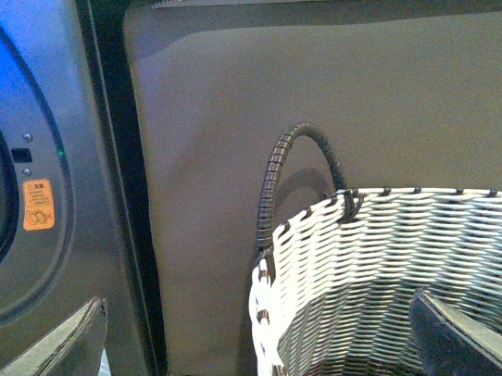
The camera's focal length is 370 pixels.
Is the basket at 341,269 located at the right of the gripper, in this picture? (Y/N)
Y.
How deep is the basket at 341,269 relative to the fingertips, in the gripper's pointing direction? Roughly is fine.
Roughly 24 centimeters.
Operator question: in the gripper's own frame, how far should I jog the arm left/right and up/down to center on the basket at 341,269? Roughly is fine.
Right: 12 centimeters, down: 18 centimeters.
